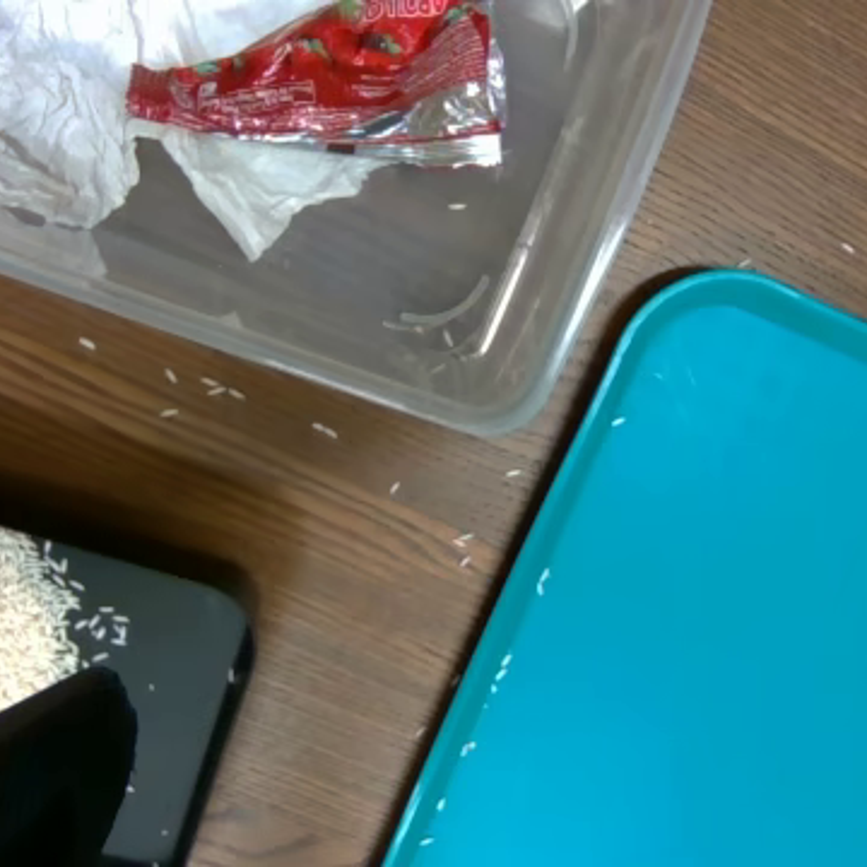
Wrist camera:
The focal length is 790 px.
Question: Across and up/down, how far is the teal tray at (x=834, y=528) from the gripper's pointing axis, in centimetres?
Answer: 14.8 cm to the right and 12.1 cm down

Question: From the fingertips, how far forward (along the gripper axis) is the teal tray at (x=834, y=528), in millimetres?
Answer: approx. 228 mm

